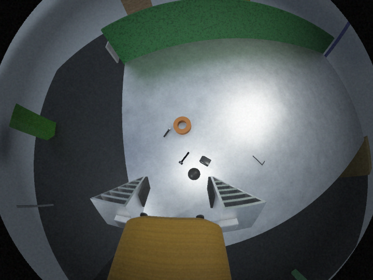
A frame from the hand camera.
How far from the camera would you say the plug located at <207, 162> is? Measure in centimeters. Approximately 39.0 cm.
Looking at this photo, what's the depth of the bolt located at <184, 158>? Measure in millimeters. That's 408 mm.
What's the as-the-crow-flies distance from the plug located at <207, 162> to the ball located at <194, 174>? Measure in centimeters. About 6.0 cm apart.
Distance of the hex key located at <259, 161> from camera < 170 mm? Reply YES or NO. NO
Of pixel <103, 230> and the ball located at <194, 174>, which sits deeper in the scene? The farther one is pixel <103, 230>.
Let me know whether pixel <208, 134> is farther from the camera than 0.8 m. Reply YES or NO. NO
